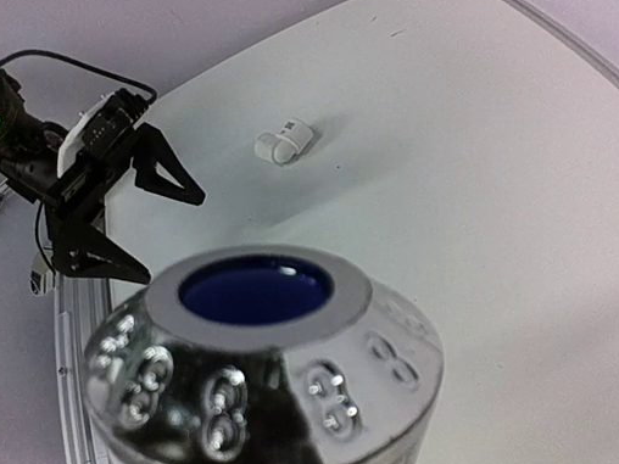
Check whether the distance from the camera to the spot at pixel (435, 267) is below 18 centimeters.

no

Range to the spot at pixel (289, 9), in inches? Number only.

26.2

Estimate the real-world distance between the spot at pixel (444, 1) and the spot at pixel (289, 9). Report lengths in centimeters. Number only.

26.4

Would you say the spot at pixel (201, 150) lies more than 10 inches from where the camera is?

yes

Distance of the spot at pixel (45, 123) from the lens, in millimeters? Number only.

305

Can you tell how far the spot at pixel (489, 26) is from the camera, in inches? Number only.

20.9

